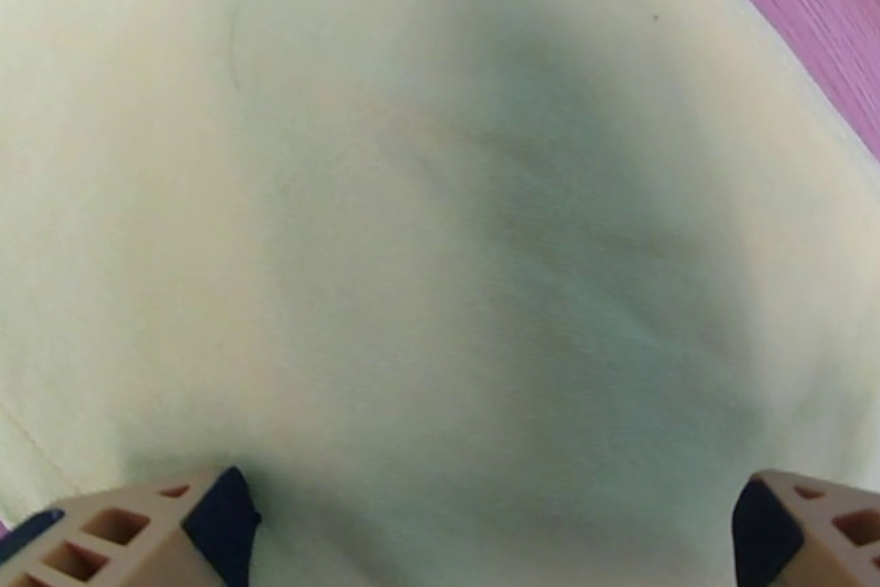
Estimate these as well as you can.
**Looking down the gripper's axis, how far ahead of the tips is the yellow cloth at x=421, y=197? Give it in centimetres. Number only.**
4.4

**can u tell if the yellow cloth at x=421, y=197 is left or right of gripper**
left

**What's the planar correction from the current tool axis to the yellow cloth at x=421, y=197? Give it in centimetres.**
left 1.7; up 4.1

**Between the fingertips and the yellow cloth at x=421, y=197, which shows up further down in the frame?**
the fingertips

